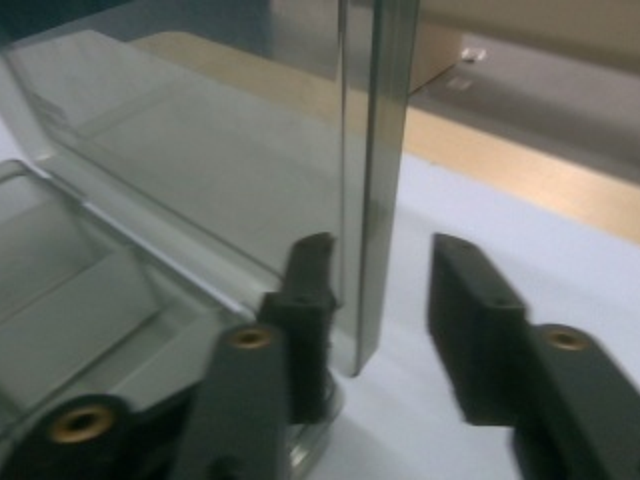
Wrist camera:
Depth to point 549,123, please. [centimeters] Tell me briefly.
The camera is 164.3 cm from point 549,123.
I'm checking: point 409,311 further than 38 cm from the camera? (Y/N)
N
Please report how much more distance separates the camera from point 79,313 than from point 605,355. [centimeters] Tell me briefly.
9.8 cm, approximately.
What's the camera's distance to point 531,359? [centimeters] Tell me briefly.
6.6 cm from the camera.
How far does point 213,215 lie from the point of view of this shot? [centimeters] Tell me briefly.
Maybe 17.3 cm.
